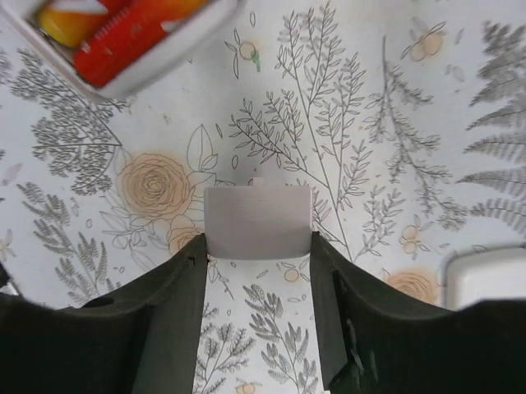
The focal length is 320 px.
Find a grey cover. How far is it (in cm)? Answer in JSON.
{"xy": [256, 220], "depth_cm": 14.7}
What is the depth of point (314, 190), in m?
0.185
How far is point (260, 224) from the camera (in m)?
0.148
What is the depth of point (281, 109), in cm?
17.1
